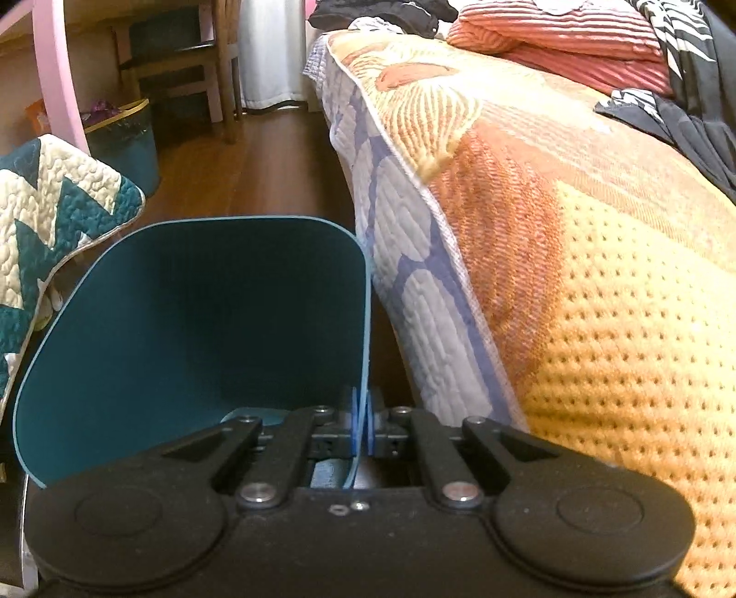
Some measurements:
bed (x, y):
(x=575, y=276)
